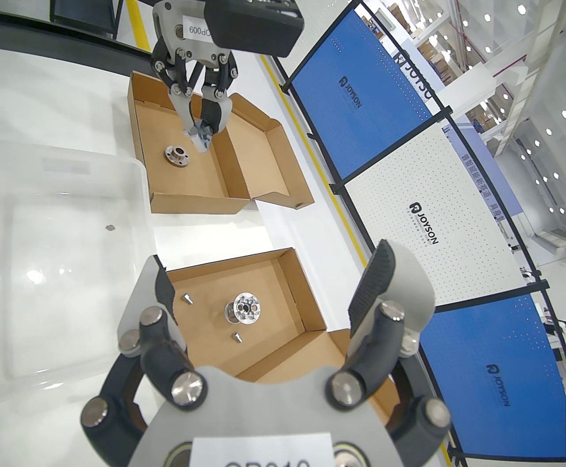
Q1. Not the pixel distance, the real one: how far is the spot at pixel x=269, y=377 from the hub at x=242, y=309?
A1. 0.120 m

Q2. Does the spot at pixel x=215, y=153 sit beyond the 1 m mark from the camera? (yes/no)
A2. No

Q3. Along the viewing direction, how far away is the spot at pixel x=115, y=338?
A3. 0.299 m

Q4. What's the range from the camera to the hub at x=242, y=309?
A4. 0.386 m

Q5. Which sits closer to the camera, the spot at pixel x=92, y=234 or the spot at pixel x=324, y=52, in this frame?
A5. The spot at pixel x=92, y=234

